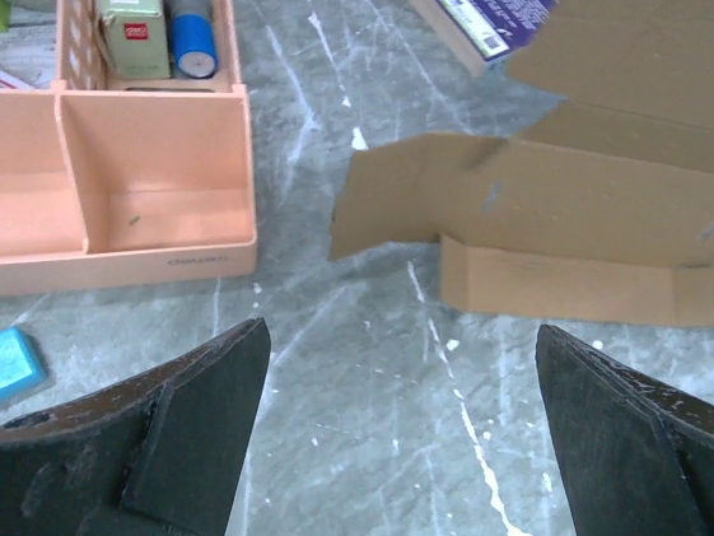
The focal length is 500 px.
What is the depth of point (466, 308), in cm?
33.5
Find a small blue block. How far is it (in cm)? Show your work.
Location: (21, 369)
Opposite edges: (22, 334), (22, 391)
Apparent size = 391 − 334 = 57 px
Actual size ≈ 2.9 cm
Distance = focal length × actual size / apparent size = 500 × 2.9 / 57 = 25.4 cm
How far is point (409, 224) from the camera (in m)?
0.320
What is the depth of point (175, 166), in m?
0.289
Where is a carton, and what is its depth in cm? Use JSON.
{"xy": [666, 180], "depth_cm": 28.9}
